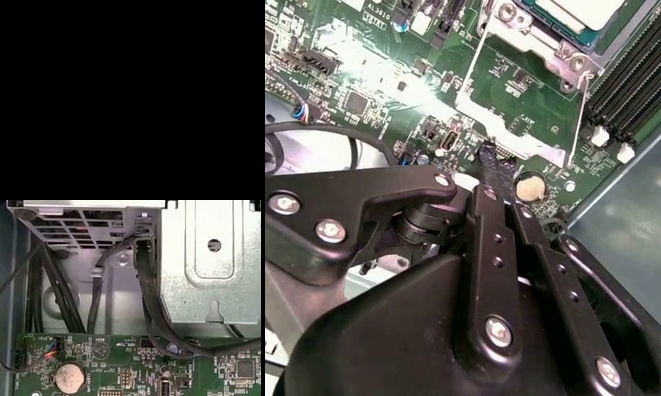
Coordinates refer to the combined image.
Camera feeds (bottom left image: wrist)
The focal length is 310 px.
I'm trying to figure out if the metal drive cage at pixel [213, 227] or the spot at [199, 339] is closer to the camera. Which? metal drive cage at pixel [213, 227]
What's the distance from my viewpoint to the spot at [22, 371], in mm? 199
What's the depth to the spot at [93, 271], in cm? 23.3
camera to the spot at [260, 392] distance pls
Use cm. 21.4
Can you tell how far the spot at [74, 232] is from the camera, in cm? 18.8
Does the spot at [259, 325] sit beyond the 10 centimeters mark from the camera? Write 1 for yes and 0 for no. 1
